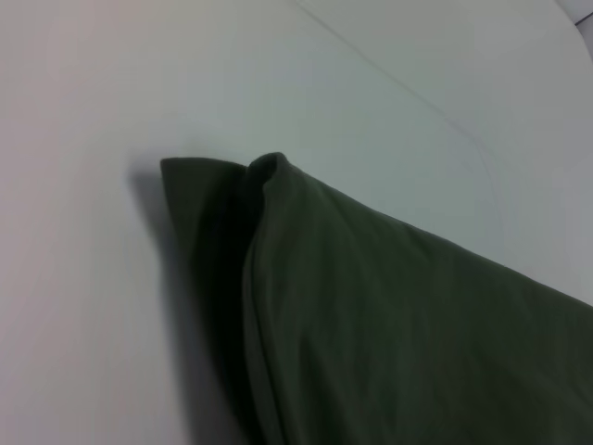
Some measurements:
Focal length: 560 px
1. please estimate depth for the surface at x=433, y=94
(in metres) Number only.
0.433
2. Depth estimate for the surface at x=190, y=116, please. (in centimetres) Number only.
23.8
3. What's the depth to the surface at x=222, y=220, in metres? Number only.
0.218
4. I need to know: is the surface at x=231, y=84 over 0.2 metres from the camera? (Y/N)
Y
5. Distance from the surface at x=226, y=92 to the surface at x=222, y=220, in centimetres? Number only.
7.4
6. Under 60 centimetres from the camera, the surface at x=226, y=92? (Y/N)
Y
